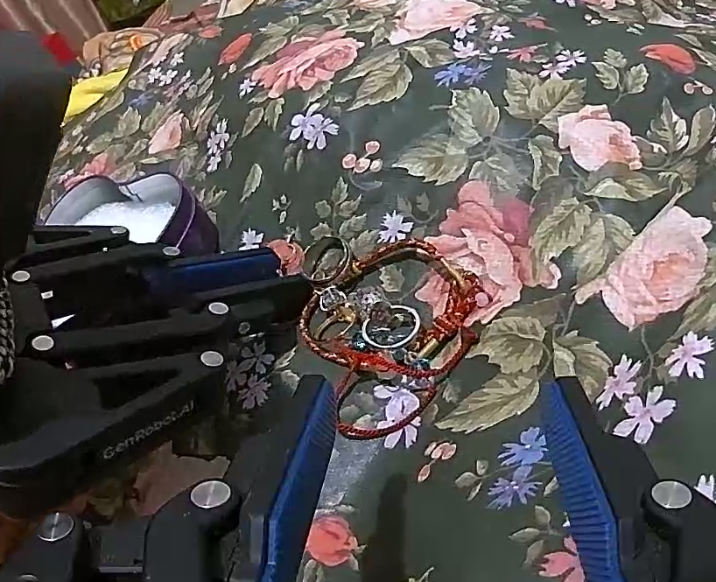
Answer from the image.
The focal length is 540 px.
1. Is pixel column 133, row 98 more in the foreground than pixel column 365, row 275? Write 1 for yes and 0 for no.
0
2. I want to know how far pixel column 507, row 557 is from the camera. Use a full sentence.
Measured from the camera, pixel column 507, row 557 is 100 mm away.
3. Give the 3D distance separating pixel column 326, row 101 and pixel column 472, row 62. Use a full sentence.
Between pixel column 326, row 101 and pixel column 472, row 62, the distance is 71 mm.
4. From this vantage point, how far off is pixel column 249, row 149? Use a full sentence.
The camera depth at pixel column 249, row 149 is 264 mm.
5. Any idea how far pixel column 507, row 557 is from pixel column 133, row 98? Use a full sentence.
The 3D distance between pixel column 507, row 557 and pixel column 133, row 98 comes to 402 mm.
